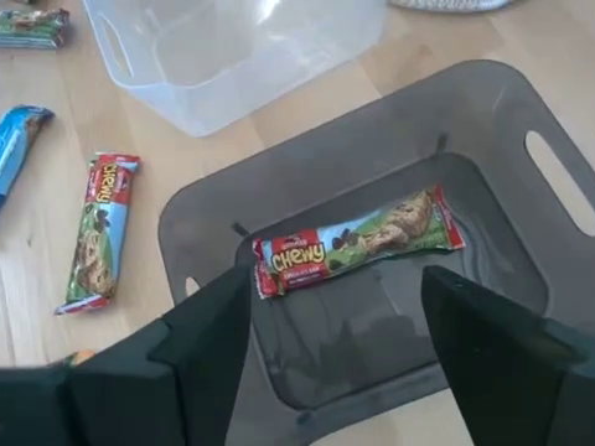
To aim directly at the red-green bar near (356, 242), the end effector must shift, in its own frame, down.
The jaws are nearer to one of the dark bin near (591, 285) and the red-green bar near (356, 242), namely the red-green bar.
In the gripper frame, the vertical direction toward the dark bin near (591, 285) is down.
